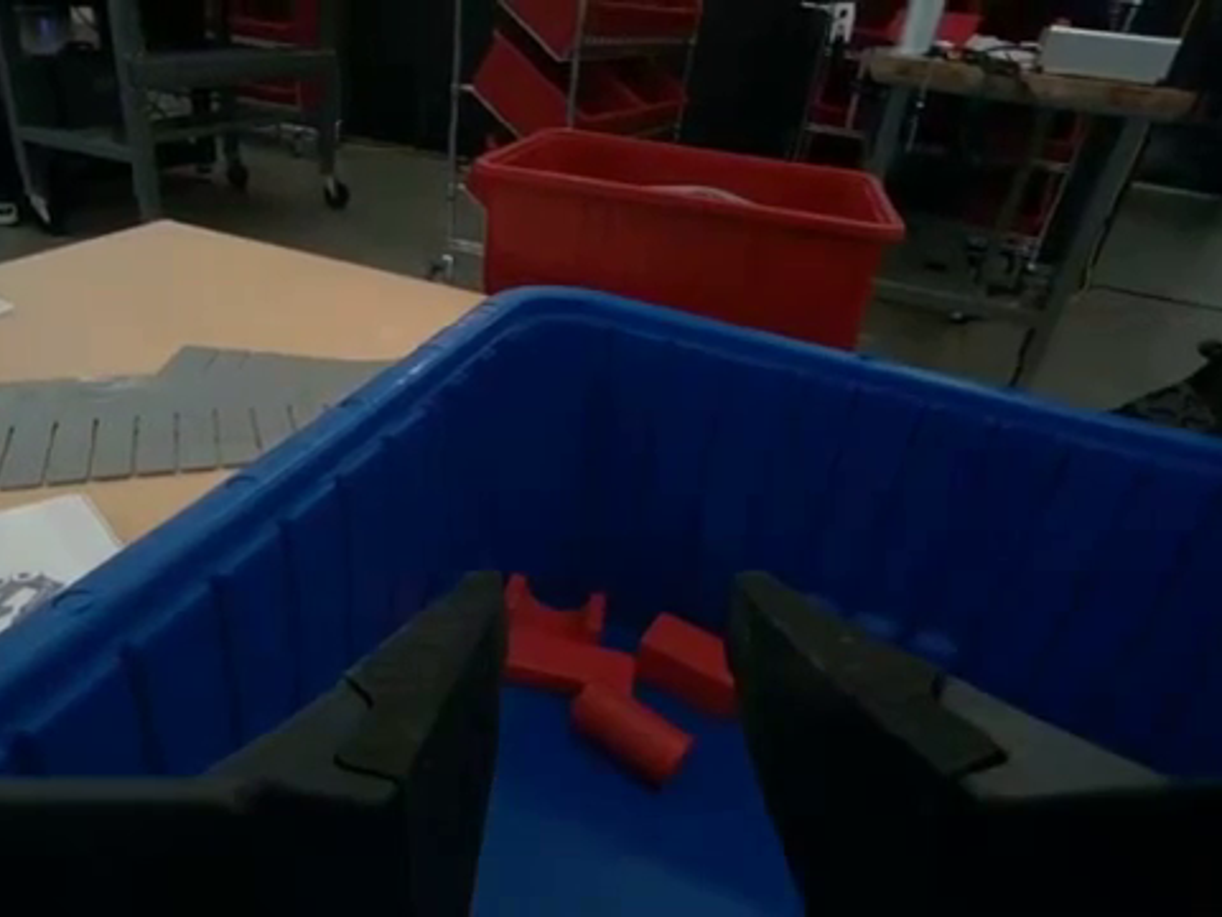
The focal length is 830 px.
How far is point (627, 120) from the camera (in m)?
3.166
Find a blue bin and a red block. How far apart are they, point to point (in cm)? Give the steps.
Blue bin: at (622, 447), depth ≈ 44.7 cm
Red block: at (683, 650), depth ≈ 46.2 cm
Gap in the image plane ≈ 11.9 cm
Depth gap = 46.2 - 44.7 = 1.5 cm
Total distance = √(gap in the image plane² + depth gap²) = √(11.9² + 1.5²) = 12.0 cm
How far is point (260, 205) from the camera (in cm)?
382.7
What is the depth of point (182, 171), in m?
4.177
